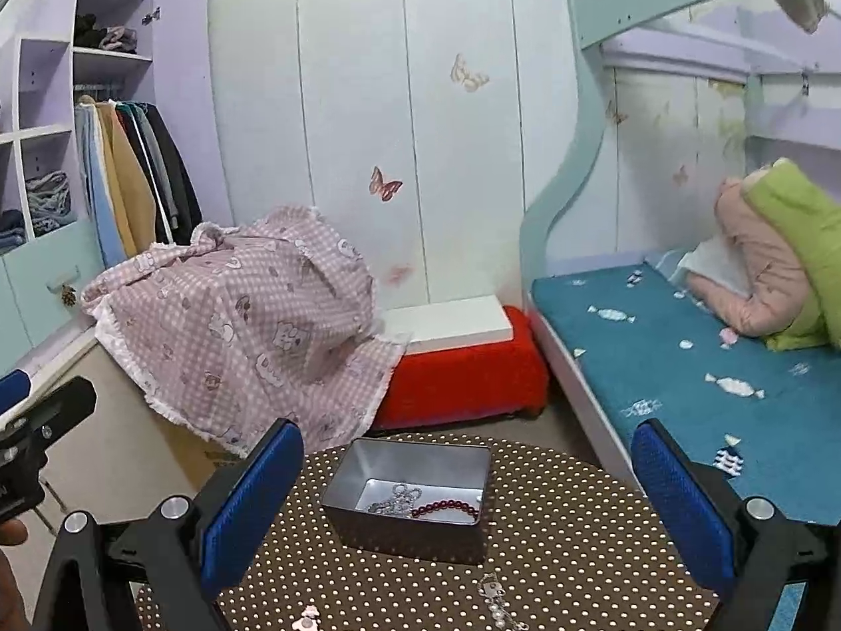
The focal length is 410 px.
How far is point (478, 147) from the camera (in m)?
1.434
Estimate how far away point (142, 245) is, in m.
0.938
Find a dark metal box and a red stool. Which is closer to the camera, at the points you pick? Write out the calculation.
Dark metal box: at (372, 467), depth ≈ 40.9 cm
Red stool: at (468, 383), depth ≈ 140.2 cm
Depths: 40.9 < 140.2
Closer to the camera: dark metal box
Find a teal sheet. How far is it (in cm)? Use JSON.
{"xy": [805, 428], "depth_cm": 68.8}
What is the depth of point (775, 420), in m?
0.745
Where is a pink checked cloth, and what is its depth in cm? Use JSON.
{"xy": [251, 326], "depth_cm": 86.7}
